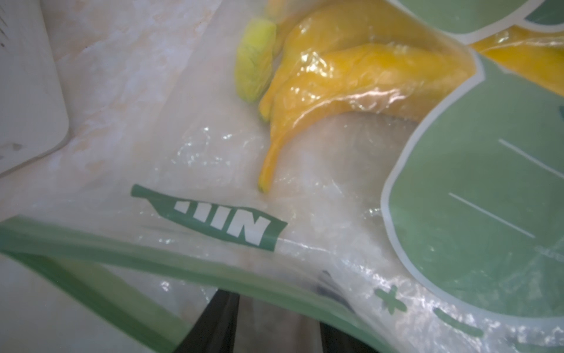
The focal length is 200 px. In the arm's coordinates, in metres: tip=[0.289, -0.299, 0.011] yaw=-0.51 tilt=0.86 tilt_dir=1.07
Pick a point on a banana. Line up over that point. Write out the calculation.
Banana: pixel (408, 81)
Going straight down, the gripper lands at: (279, 283)
Error right in the picture ≈ 0.058 m
Error up in the picture ≈ 0.078 m
Picture right, in the arm's axes = (cos(yaw), sin(yaw)) = (cos(-0.51), sin(-0.51)) = (0.873, -0.488)
Picture up, in the arm's axes = (-sin(yaw), cos(yaw)) = (0.488, 0.873)
Move = error right * picture right + error up * picture up = 0.058 * (0.873, -0.488) + 0.078 * (0.488, 0.873) = (0.089, 0.040) m
Target = tip + move = (0.289, -0.299) + (0.089, 0.040) = (0.378, -0.259) m
Length of the move = sqrt(0.089^2 + 0.040^2) = 0.098 m
Lined up before the move (within 0.02 m)? 0.098 >= 0.02, so no
